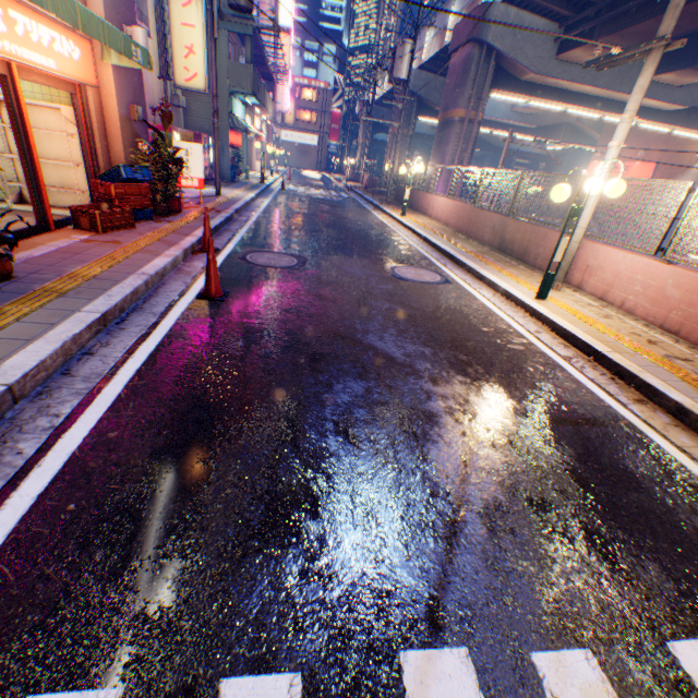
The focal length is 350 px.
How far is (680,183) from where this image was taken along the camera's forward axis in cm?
575

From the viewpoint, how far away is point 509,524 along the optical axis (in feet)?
7.76

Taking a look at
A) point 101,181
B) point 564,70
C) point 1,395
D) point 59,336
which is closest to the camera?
point 1,395

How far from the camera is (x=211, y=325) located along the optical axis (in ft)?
14.2

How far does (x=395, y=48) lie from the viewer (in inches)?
747

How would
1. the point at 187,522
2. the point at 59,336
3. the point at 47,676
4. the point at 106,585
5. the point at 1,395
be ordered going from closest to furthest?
the point at 47,676 < the point at 106,585 < the point at 187,522 < the point at 1,395 < the point at 59,336

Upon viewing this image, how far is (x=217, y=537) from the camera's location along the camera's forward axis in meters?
2.01

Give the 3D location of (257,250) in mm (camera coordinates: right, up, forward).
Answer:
(-2063, 2236, 7906)

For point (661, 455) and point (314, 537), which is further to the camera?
point (661, 455)

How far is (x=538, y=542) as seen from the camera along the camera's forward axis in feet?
7.45

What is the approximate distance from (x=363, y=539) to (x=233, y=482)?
93 cm

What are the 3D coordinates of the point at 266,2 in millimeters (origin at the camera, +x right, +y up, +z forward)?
(-7532, 31672, 31922)

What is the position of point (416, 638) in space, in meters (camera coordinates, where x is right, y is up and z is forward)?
(0.33, -1.42, 1.71)

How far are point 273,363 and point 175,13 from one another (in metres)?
17.1

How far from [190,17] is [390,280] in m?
14.6

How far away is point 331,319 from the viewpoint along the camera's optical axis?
5.03 m

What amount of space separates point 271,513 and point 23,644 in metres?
1.16

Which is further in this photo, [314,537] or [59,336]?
[59,336]

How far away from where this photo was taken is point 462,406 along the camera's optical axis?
11.6 feet

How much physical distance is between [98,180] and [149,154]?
1449 mm

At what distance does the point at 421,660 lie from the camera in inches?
64.3

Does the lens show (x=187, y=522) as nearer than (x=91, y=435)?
Yes

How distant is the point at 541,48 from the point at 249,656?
24514mm
